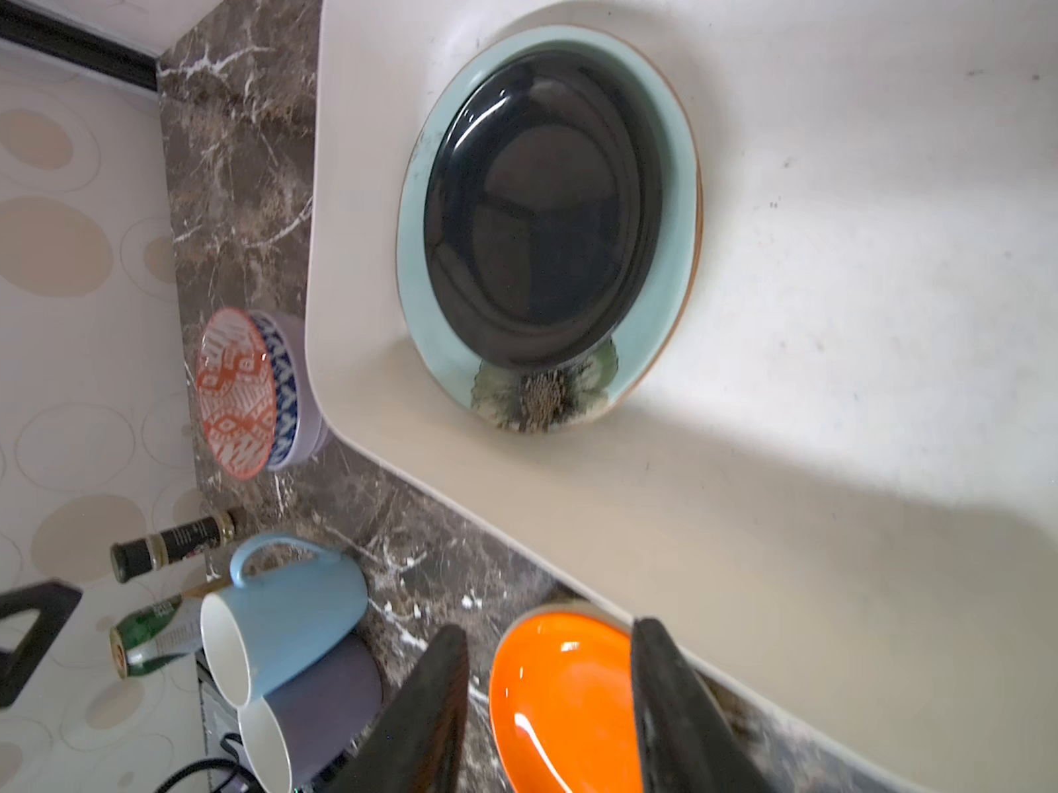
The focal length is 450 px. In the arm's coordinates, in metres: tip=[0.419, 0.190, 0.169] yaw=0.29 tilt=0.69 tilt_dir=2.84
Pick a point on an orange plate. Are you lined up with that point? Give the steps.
Orange plate: pixel (561, 708)
Spot straight below the gripper: (719, 472)
Offset right in the image ≈ -0.091 m
Offset up in the image ≈ -0.158 m
Image right, in the arm's axes = (cos(yaw), sin(yaw)) = (cos(0.29), sin(0.29)) = (0.958, 0.286)
Image up, in the arm's axes = (-sin(yaw), cos(yaw)) = (-0.286, 0.958)
Move = offset right × image right + offset up × image up = -0.091 × (0.958, 0.286) + (-0.158) × (-0.286, 0.958) = (-0.042, -0.177) m
Target = tip + move = (0.419, 0.190) + (-0.042, -0.177) = (0.377, 0.013) m
Length of the move = √((-0.042)² + (-0.177)²) = 0.182 m
Lined up (within 0.02 m)? 0.182 ≥ 0.02, so no
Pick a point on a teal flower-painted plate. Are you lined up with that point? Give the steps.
Teal flower-painted plate: pixel (544, 400)
Spot straight below the gripper: (719, 472)
Offset right in the image ≈ -0.095 m
Offset up in the image ≈ 0.029 m
Image right, in the arm's axes = (cos(yaw), sin(yaw)) = (cos(0.29), sin(0.29)) = (0.958, 0.286)
Image up, in the arm's axes = (-sin(yaw), cos(yaw)) = (-0.286, 0.958)
Move = offset right × image right + offset up × image up = -0.095 × (0.958, 0.286) + 0.029 × (-0.286, 0.958) = (-0.099, 0.001) m
Target = tip + move = (0.419, 0.190) + (-0.099, 0.001) = (0.320, 0.191) m
Length of the move = √((-0.099)² + 0.001²) = 0.099 m
Lined up (within 0.02 m)? 0.099 ≥ 0.02, so no
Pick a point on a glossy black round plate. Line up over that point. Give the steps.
Glossy black round plate: pixel (544, 183)
Spot straight below the gripper: (719, 472)
Offset right in the image ≈ -0.091 m
Offset up in the image ≈ 0.140 m
Image right, in the arm's axes = (cos(yaw), sin(yaw)) = (cos(0.29), sin(0.29)) = (0.958, 0.286)
Image up, in the arm's axes = (-sin(yaw), cos(yaw)) = (-0.286, 0.958)
Move = offset right × image right + offset up × image up = -0.091 × (0.958, 0.286) + 0.140 × (-0.286, 0.958) = (-0.127, 0.108) m
Target = tip + move = (0.419, 0.190) + (-0.127, 0.108) = (0.292, 0.298) m
Length of the move = √((-0.127)² + 0.108²) = 0.167 m
Lined up already (within 0.02 m)? 0.167 ≥ 0.02, so no
